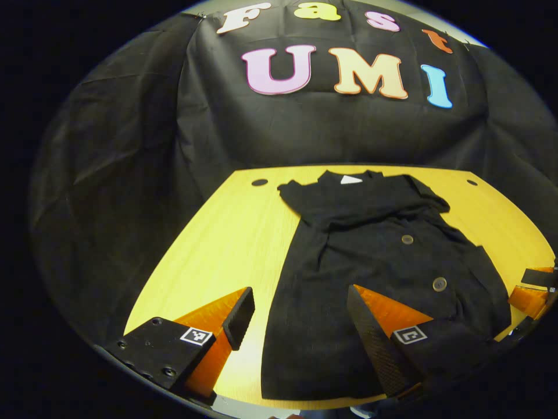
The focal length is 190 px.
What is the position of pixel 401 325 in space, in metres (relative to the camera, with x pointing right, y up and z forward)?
(0.062, -0.070, 0.062)

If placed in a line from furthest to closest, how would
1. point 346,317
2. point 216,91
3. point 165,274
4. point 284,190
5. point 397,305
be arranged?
point 216,91 > point 284,190 > point 165,274 > point 346,317 > point 397,305

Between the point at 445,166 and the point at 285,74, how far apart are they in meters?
0.93

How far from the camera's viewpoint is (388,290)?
181 millimetres

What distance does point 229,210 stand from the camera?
41.9 cm

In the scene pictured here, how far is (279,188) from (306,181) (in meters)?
0.11

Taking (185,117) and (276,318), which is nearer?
(276,318)

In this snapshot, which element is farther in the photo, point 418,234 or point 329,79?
point 329,79

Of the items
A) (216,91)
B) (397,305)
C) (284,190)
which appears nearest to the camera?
(397,305)

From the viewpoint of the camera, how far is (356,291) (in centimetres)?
11.4

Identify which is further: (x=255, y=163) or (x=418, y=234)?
(x=255, y=163)

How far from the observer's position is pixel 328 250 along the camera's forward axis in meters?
0.26

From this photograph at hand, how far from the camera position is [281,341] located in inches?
6.10

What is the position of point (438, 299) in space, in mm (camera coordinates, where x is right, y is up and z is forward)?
(197, -132, 139)

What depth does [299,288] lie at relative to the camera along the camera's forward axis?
0.702 feet

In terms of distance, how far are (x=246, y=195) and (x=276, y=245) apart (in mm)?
225

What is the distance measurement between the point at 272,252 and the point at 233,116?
704 millimetres

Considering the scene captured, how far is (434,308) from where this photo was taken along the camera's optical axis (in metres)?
0.13

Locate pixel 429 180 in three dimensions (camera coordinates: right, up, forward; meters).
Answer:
(0.473, 0.108, 0.434)

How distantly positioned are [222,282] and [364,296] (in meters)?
0.20

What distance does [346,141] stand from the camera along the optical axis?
2.235 ft

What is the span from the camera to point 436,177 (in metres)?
0.45

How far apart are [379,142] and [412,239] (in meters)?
0.61
